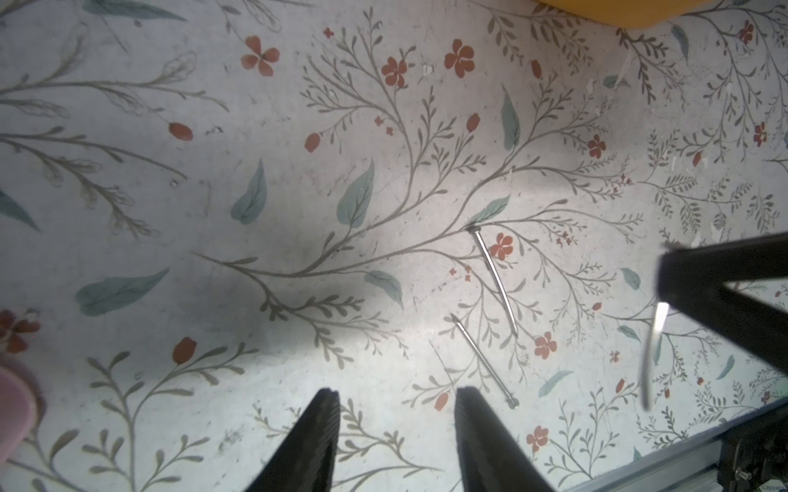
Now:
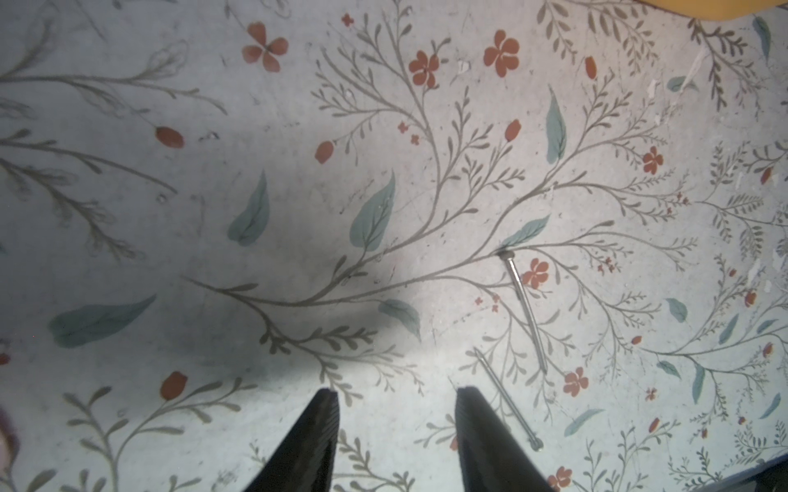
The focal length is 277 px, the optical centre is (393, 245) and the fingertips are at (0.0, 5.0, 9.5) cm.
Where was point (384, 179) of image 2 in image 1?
[365, 165]
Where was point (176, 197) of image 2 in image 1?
[186, 182]
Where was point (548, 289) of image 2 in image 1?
[513, 260]
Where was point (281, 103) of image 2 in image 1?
[274, 101]
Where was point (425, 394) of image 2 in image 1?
[409, 357]
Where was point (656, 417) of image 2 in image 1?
[621, 378]
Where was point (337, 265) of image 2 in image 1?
[326, 240]
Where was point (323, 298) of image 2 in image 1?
[315, 270]
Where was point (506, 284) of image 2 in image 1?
[476, 256]
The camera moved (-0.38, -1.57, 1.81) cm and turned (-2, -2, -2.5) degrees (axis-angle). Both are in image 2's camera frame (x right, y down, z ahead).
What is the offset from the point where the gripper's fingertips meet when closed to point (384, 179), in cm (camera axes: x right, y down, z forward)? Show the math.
In image 1: (365, 165)
Lens distortion: small
With the camera's turn undone = (365, 165) rotated by (2, 2, 2.5) degrees = (378, 154)
Disparity in y = 154 - 179 = -25 px
Pixels from centre = 154 - 245 = -91 px
Depth = (focal length * move down - pixels from centre * move ahead) / disparity = (277 * (-1.57) - (-91) * 1.81) / (-25) = (-434.89 - (-164.71)) / (-25) = -270.18 / (-25) = 10.8 cm
Right of the camera ≈ -0.3 cm
Down from the camera ≈ -2.4 cm
Offset = (right, down, depth) - fingertips = (-0.3, -2.4, 10.8) - (0.0, 5.0, 9.5) = (-0.3, -7.4, 1.3) cm
Between the fingers? no
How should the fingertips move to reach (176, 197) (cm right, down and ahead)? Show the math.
In image 1: (186, 182)
Lens distortion: small
With the camera's turn undone = (186, 182) rotated by (2, 2, 2.5) degrees = (202, 165)
Disparity in y = 165 - 197 = -32 px
Pixels from centre = 165 - 245 = -80 px
Depth = (focal length * move down - pixels from centre * move ahead) / disparity = (277 * (-1.57) - (-80) * 1.81) / (-32) = (-434.89 - (-144.8)) / (-32) = -290.09 / (-32) = 9.1 cm
Right of the camera = (x - centre x) * depth / focal length = (176 - 393) * 9.1 / 277 = -7.1 cm
Down from the camera = (y - centre y) * depth / focal length = (197 - 245) * 9.1 / 277 = -1.6 cm
Offset = (right, down, depth) - fingertips = (-7.1, -1.6, 9.1) - (0.0, 5.0, 9.5) = (-7.1, -6.6, -0.4) cm
Between the fingers? no
